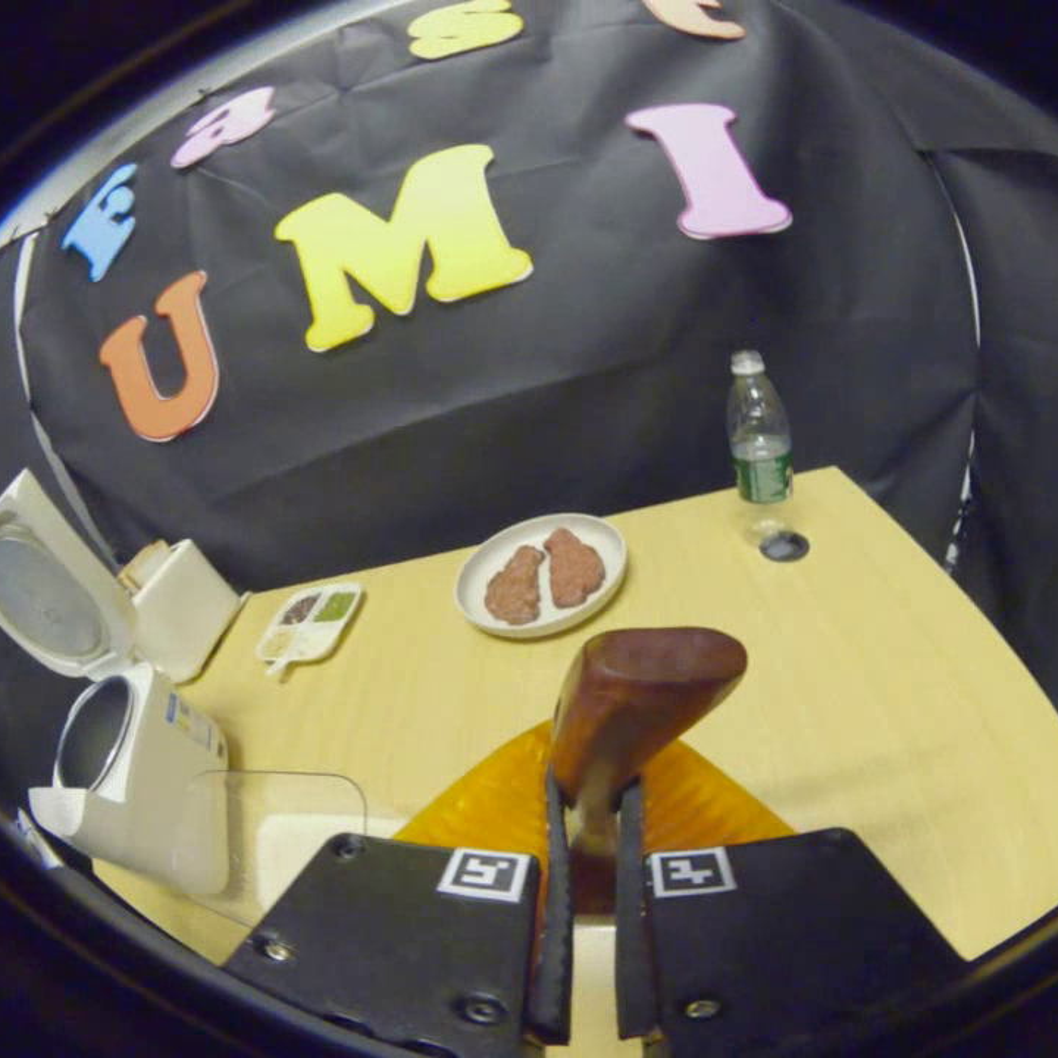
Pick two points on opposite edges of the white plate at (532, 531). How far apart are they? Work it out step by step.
Real size ≈ 20.3 cm
Edges: (457, 604), (624, 549)
Apparent size = √((624 − 457)² + (604 − 549)²) = 176 px
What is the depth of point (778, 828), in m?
0.079
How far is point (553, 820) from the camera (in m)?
0.088
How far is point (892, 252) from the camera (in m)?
0.495
